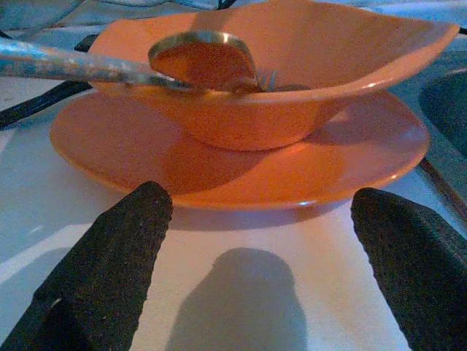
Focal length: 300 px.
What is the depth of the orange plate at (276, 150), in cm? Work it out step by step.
Physical span ≈ 19.3 cm
Opposite edges: (58, 152), (426, 149)
Apparent span = √((426 - 58)² + (152 - 149)²) = 368 px
Distance from the camera = focal length × physical span / apparent span = 300 × 19.3 / 368 = 15.7 cm
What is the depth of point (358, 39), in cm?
19.8
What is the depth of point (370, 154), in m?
0.160
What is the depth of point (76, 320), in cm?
5.5
